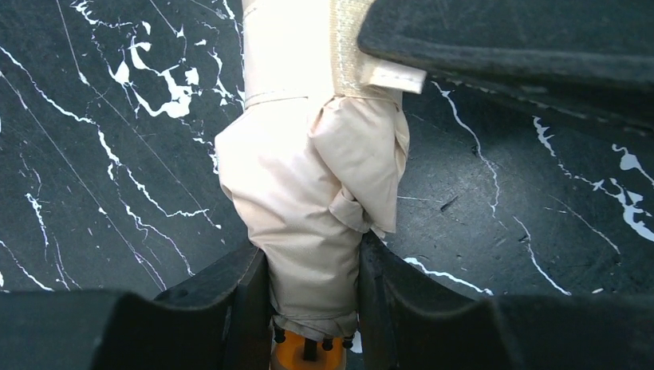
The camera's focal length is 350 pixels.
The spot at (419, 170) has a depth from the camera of 0.153m.
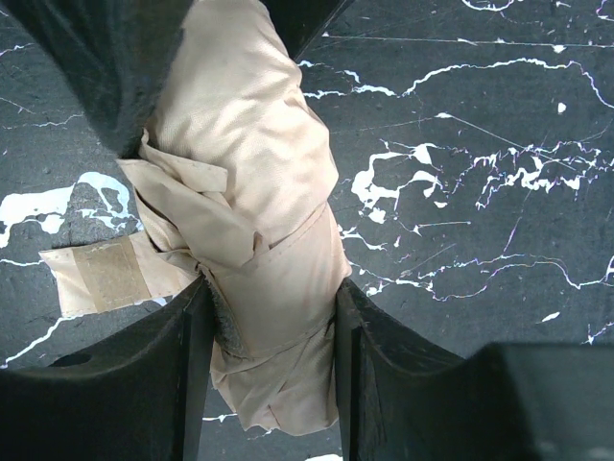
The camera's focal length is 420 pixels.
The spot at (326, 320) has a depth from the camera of 0.127m.
